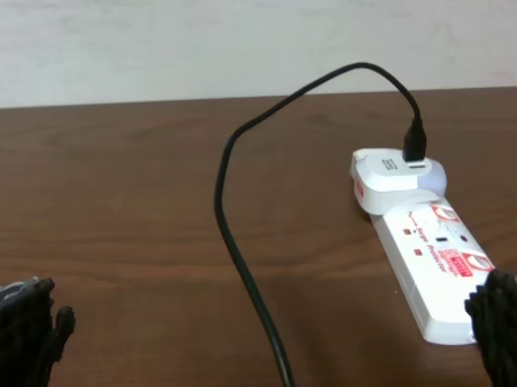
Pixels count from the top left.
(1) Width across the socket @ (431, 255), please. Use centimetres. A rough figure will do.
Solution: 6 cm
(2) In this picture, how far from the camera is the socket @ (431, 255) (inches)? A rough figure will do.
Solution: 12 in
